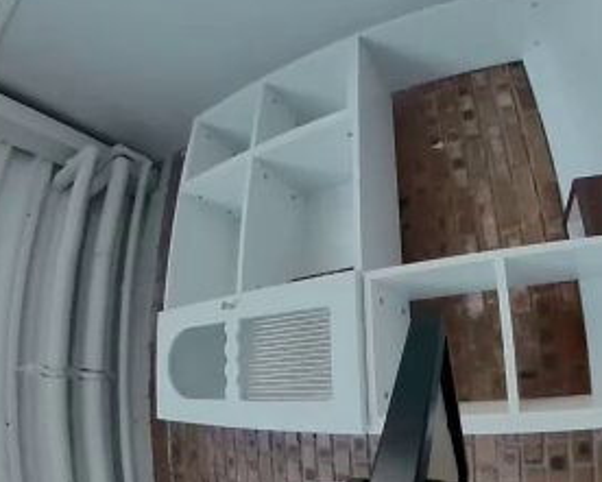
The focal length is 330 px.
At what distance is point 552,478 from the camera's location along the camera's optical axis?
46.5cm

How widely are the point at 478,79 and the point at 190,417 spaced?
1.28 meters

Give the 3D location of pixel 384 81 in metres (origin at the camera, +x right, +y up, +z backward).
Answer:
(0.237, 0.505, -0.998)

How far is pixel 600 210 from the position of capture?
405 mm

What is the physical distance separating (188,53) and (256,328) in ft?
3.53

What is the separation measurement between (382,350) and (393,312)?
0.11 meters

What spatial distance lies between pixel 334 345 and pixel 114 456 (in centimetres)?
143.4

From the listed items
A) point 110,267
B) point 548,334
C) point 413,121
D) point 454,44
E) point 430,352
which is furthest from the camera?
point 110,267

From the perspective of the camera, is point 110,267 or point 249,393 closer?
point 249,393

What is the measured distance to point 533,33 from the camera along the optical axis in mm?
729

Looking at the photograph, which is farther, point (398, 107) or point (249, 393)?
point (398, 107)

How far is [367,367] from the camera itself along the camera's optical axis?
537 mm

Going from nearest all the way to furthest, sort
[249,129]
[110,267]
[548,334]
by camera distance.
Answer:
[548,334], [249,129], [110,267]

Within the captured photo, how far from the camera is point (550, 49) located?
2.371 feet

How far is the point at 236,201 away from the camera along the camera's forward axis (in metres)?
1.14

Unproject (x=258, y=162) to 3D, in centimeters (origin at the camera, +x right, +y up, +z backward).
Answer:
(-11.8, 21.5, -94.5)

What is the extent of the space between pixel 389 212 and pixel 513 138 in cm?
43.5

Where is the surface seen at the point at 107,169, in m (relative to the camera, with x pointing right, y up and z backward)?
(-0.931, 0.366, -1.605)

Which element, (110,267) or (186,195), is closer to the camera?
(186,195)

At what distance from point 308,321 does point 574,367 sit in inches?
24.13

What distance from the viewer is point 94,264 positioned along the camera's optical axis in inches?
54.96

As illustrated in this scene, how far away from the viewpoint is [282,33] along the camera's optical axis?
3.249 ft

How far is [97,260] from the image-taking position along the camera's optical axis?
140.3 cm
